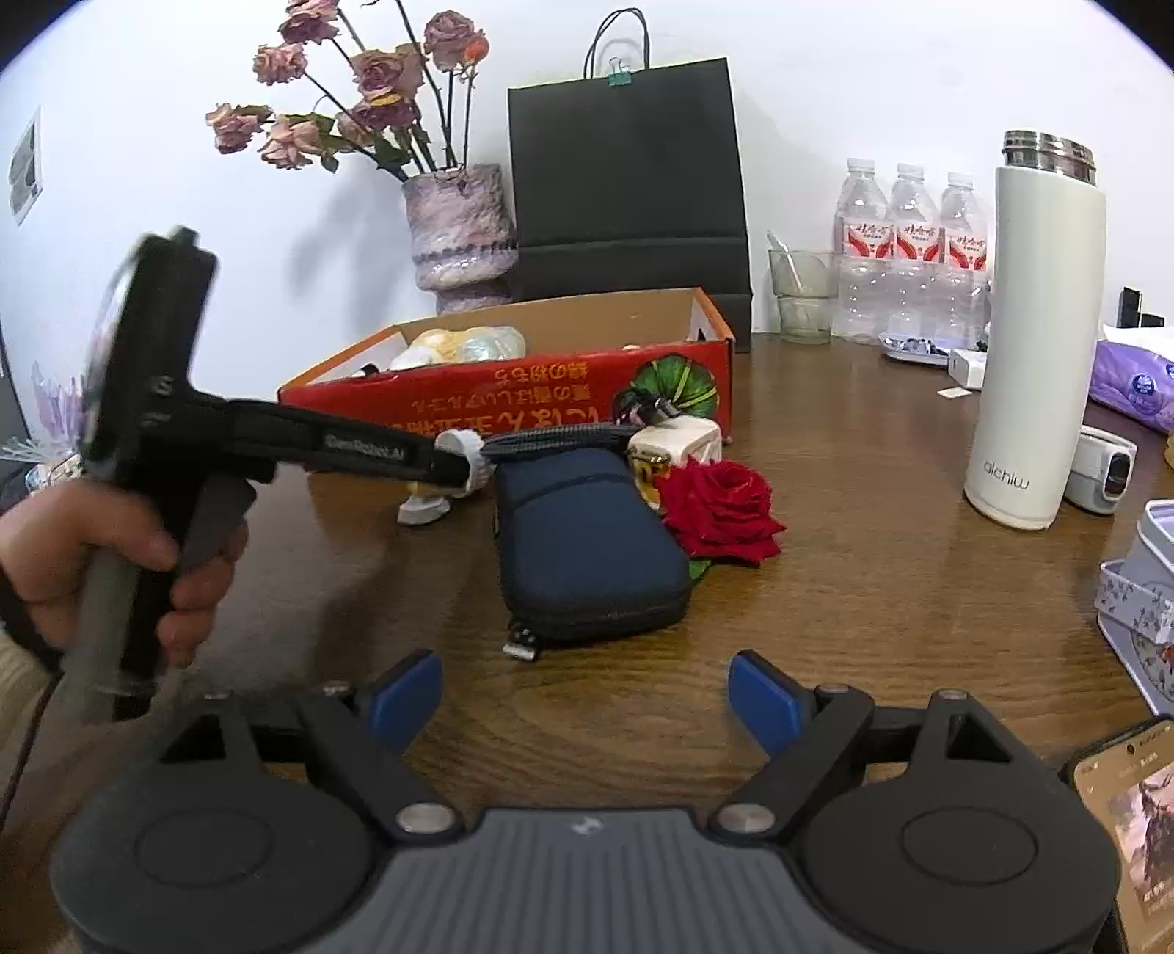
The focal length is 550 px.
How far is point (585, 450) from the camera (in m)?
0.266
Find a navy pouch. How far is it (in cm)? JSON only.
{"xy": [588, 544], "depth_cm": 20.8}
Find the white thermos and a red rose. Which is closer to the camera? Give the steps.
White thermos: at (1039, 331), depth ≈ 17.9 cm
Red rose: at (723, 511), depth ≈ 22.6 cm
Compare the depths: 17.9 < 22.6
Closer to the camera: white thermos
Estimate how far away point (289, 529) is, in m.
0.319
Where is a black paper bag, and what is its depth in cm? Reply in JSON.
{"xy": [628, 184], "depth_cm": 48.5}
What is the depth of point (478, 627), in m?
0.222
